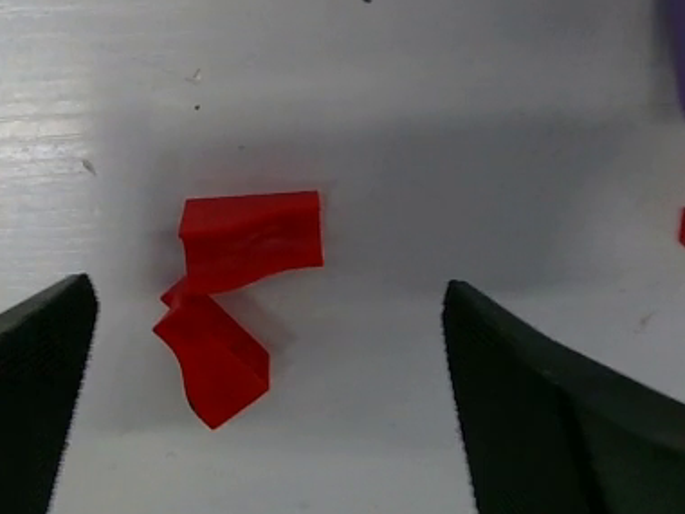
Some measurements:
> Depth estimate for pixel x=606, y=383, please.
It's roughly 3.8 inches from the lens.
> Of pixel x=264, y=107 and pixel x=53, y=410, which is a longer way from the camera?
Pixel x=264, y=107 is the farther one.
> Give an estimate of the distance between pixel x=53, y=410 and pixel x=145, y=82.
Somewhere around 2.8 inches.
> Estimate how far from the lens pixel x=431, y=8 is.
5.9 inches, roughly.
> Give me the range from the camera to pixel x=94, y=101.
About 6.0 inches.
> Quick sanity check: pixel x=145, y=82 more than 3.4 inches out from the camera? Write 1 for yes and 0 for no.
1
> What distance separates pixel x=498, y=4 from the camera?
Roughly 6.0 inches.
